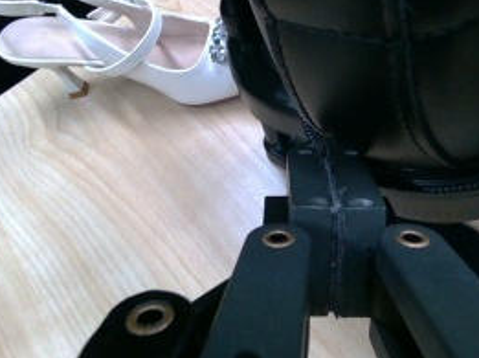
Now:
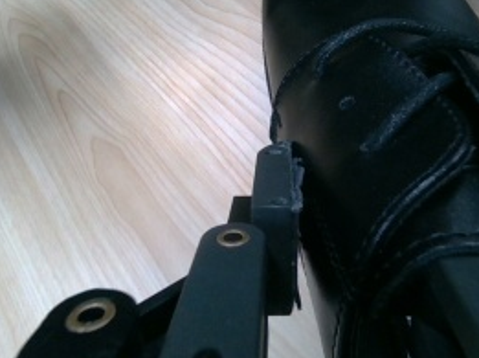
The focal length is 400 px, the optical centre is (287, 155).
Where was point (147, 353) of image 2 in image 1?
on the gripper
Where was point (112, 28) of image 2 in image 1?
[79, 321]
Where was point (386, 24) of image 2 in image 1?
out of view
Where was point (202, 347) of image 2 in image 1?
on the gripper
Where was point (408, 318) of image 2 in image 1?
on the gripper
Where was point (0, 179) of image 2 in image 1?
out of view
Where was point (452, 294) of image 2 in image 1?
on the gripper
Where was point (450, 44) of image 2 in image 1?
out of view
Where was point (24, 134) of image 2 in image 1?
out of view
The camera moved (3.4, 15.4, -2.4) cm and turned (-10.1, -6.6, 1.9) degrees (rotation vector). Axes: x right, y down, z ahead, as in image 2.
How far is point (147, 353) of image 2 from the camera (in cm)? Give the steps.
Same point in image 1: it moves with the camera, so can't triangulate
Estimated depth ≈ 6.1 cm
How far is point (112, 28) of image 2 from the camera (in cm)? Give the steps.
Same point in image 1: (79, 321)
Lens distortion: small
With the camera's turn undone = (79, 321) rotated by (10.1, 6.6, -1.9) degrees = (148, 243)
Disparity in y = 243 - 28 = 215 px
Pixels from centre = 243 - 155 = 88 px
Depth = (focal length · move down - pixels from centre · move ahead) / disparity = (400 · 15.4 - 88 · (-2.4)) / 215 = (6160 - (-211.2)) / 215 = 6371.2 / 215 = 29.6 cm
